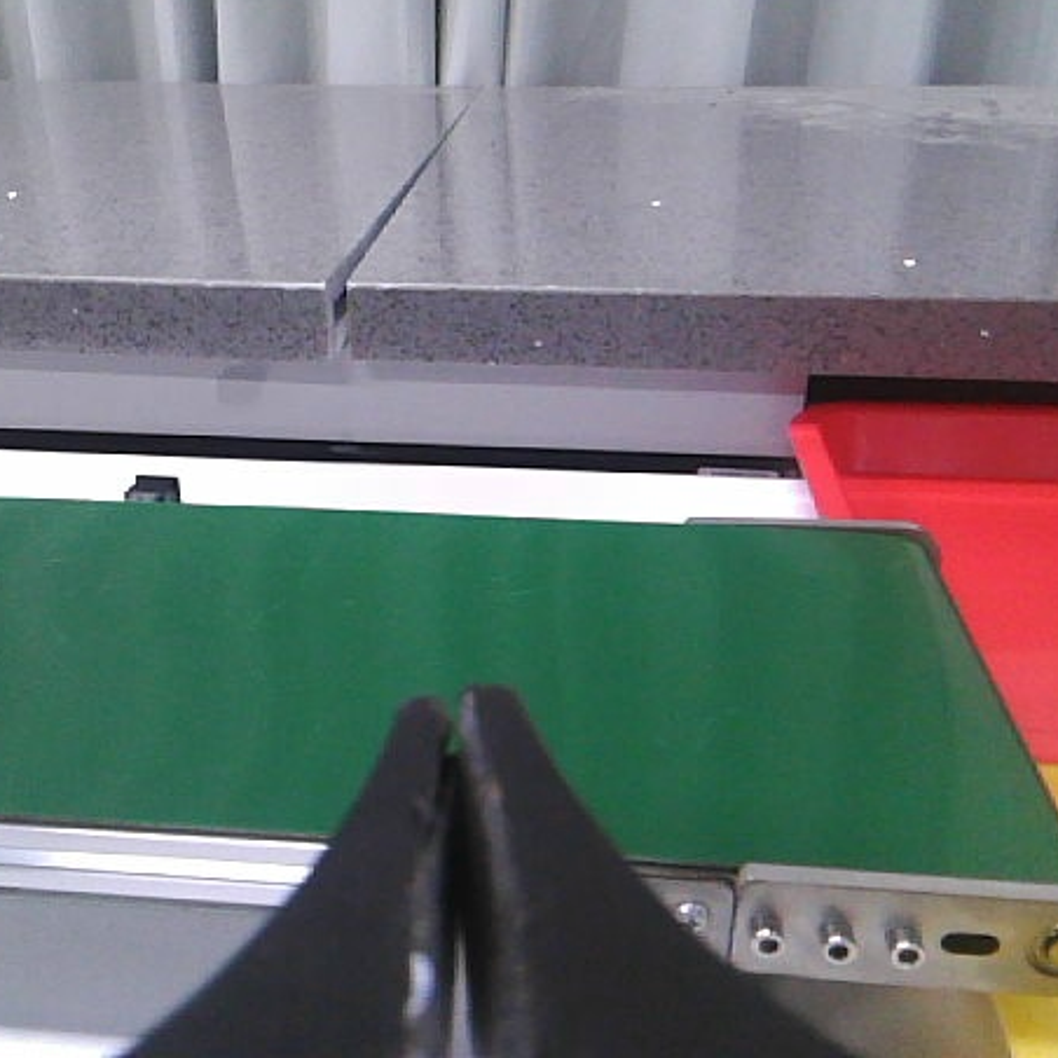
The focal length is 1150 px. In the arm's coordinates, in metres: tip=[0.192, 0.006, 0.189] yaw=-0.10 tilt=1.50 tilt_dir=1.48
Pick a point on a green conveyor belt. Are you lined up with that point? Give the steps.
Green conveyor belt: pixel (747, 694)
Where the gripper would land if lowered straight down: below the picture
Gap right in the picture ≈ 0.070 m
Gap up in the picture ≈ 0.158 m
Picture right, in the arm's axes = (cos(yaw), sin(yaw)) = (cos(-0.10), sin(-0.10)) = (0.995, -0.100)
Picture up, in the arm's axes = (-sin(yaw), cos(yaw)) = (0.100, 0.995)
Move = gap right × picture right + gap up × picture up = 0.070 × (0.995, -0.100) + 0.158 × (0.100, 0.995) = (0.085, 0.150) m
Target = tip + move = (0.192, 0.006) + (0.085, 0.150) = (0.277, 0.156) m
Length of the move = √(0.085² + 0.150²) = 0.172 m
Lined up (within 0.02 m)? 0.172 ≥ 0.02, so no
